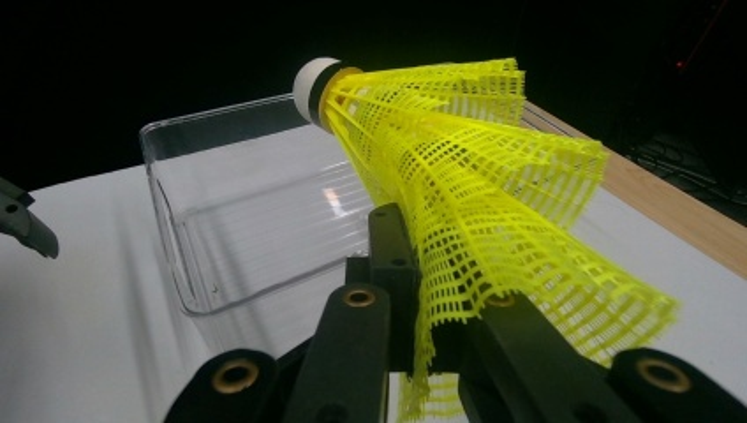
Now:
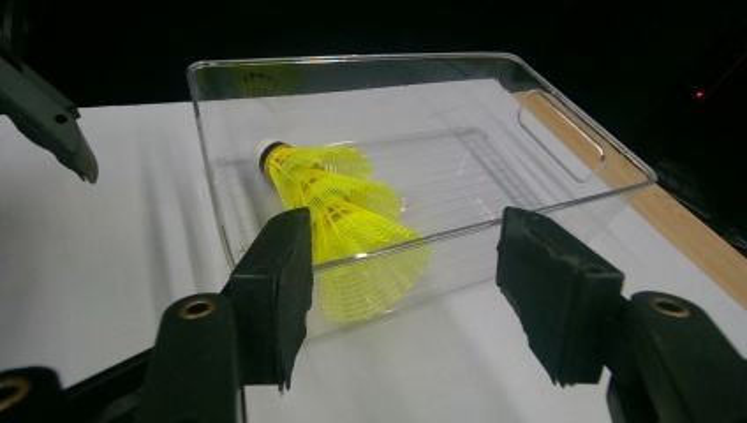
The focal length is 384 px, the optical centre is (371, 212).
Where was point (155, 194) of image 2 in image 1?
[133, 252]
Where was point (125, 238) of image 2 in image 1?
[107, 297]
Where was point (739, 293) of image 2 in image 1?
[718, 253]
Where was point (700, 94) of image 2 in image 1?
[679, 64]
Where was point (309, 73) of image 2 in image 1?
[258, 116]
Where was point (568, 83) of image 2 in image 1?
[544, 77]
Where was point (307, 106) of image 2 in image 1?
[265, 146]
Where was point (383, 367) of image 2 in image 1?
hidden
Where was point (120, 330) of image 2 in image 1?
[105, 384]
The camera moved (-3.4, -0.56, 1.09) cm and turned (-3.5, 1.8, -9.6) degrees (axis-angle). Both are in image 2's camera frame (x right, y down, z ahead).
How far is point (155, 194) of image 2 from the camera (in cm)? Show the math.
In image 1: (133, 252)
Lens distortion: small
With the camera's turn undone = (133, 252) rotated by (3.5, -1.8, 9.6) degrees = (115, 187)
Parallax in x = 115 - 155 = -40 px
Pixels from centre = 115 - 371 = -256 px
Depth = (focal length * move right - pixels from centre * move ahead) / parallax = (384 * (-3.4) - (-256) * 1.09) / (-40) = (-1305.6 - (-279.04)) / (-40) = -1026.56 / (-40) = 25.7 cm
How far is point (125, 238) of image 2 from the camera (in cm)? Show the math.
In image 1: (107, 297)
Lens distortion: small
With the camera's turn undone = (107, 297) rotated by (3.5, -1.8, 9.6) degrees = (82, 228)
Parallax in x = 82 - 125 = -43 px
Pixels from centre = 82 - 371 = -289 px
Depth = (focal length * move right - pixels from centre * move ahead) / parallax = (384 * (-3.4) - (-289) * 1.09) / (-43) = (-1305.6 - (-315.01)) / (-43) = -990.59 / (-43) = 23.0 cm
